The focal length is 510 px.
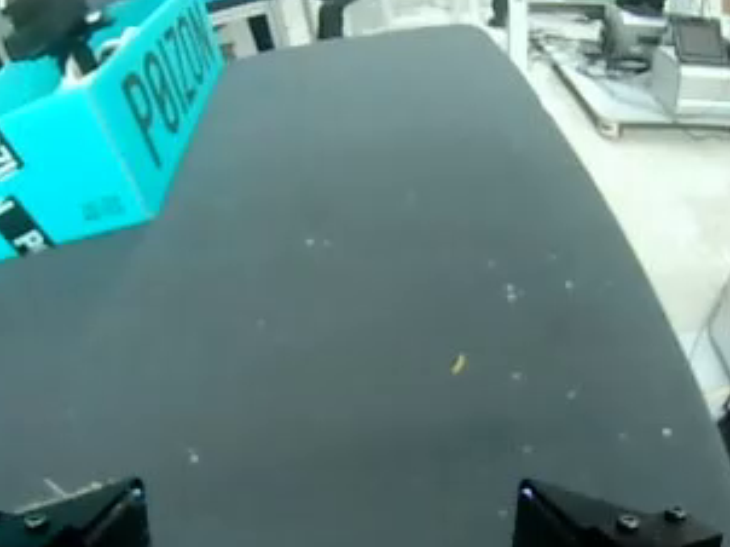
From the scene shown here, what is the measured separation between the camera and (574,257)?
35.9cm

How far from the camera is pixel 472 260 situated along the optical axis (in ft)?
1.214

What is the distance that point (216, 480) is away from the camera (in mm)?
274

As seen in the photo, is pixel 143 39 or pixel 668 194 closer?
pixel 143 39

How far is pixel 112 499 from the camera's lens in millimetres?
85

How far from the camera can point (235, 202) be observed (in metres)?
0.468

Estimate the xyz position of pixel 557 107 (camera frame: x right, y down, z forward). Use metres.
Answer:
(0.784, -0.677, 1.903)

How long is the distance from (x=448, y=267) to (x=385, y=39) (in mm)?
494

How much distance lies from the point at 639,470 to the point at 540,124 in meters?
0.363

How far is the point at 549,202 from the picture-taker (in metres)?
0.406

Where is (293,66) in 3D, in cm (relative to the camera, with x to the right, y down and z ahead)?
(-9.7, -29.7, 68.6)

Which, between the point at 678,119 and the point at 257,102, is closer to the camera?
the point at 257,102

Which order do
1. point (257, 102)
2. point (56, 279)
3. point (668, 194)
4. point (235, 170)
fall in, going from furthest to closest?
point (668, 194) > point (257, 102) > point (235, 170) > point (56, 279)

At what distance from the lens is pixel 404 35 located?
72.7cm

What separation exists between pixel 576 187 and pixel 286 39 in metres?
1.213

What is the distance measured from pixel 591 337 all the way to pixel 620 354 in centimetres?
2.3

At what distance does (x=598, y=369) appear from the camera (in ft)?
0.957

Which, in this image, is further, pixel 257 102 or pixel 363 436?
pixel 257 102

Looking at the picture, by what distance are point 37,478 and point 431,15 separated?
269.4 cm

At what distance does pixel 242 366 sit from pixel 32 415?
7.07 inches

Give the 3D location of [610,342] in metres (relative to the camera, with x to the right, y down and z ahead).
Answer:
(0.160, 0.042, 0.303)

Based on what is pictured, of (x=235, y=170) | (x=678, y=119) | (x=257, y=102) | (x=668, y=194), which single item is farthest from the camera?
(x=678, y=119)

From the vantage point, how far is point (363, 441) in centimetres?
28.2
